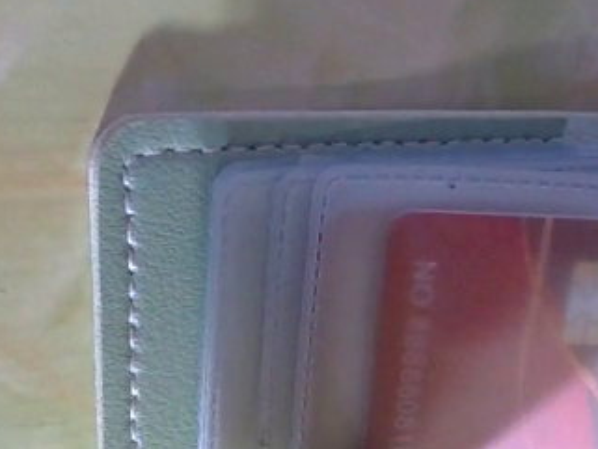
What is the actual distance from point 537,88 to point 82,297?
0.208 feet

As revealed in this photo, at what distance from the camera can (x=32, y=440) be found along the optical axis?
8.0 centimetres

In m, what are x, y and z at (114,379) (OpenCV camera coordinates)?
(-0.020, 0.017, 0.081)

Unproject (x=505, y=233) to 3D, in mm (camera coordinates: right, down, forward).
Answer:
(24, 1, 85)

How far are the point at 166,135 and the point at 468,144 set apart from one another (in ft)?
0.13

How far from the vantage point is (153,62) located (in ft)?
0.24

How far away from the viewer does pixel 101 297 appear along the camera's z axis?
0.08m

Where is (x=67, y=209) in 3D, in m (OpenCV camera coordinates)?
(-0.022, -0.001, 0.073)

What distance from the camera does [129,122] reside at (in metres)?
0.07

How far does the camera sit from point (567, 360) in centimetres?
9.0

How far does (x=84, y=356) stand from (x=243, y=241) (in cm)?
2.1

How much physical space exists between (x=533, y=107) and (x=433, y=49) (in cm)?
2.0

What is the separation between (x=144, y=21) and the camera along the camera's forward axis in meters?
0.07

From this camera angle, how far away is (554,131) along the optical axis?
9.9cm

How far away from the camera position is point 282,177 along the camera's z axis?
76 millimetres

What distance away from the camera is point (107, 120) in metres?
0.07

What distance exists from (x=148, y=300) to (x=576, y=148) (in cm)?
6.1

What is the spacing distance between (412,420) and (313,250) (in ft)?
0.09
